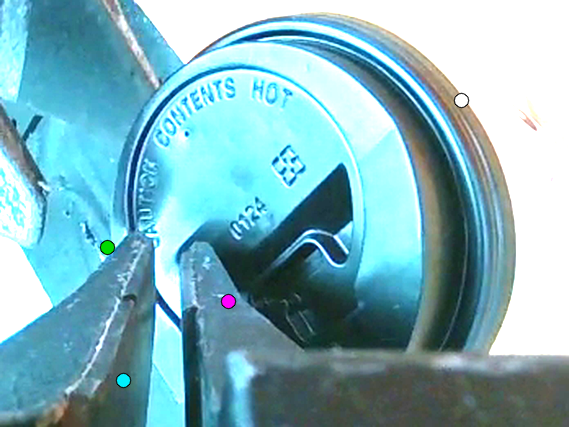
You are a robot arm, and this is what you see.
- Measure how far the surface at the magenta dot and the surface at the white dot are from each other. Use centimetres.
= 5.9
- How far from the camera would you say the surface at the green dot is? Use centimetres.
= 34.3
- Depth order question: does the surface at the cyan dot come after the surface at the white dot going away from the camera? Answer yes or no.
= No.
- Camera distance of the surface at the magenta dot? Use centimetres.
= 10.5
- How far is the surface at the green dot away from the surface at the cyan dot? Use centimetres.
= 24.8
